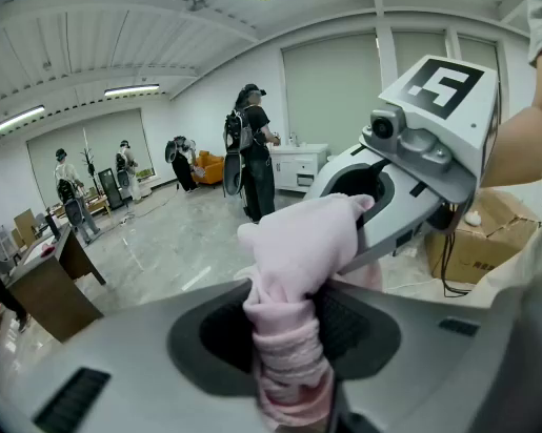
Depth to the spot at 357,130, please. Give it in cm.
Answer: 205.5 centimeters
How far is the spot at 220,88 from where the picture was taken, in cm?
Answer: 293.5 centimeters
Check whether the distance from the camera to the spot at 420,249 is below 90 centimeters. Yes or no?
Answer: No
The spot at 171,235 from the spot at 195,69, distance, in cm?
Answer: 386.9 centimeters
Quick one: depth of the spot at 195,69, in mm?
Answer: 2734 millimeters
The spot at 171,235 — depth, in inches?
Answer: 81.0 inches
